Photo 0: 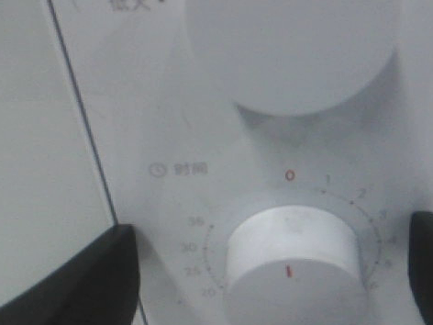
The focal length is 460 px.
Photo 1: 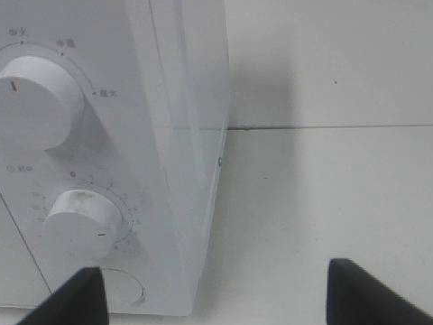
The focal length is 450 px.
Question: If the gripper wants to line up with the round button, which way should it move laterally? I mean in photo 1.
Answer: Left.

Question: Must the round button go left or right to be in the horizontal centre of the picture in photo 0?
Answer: Left.

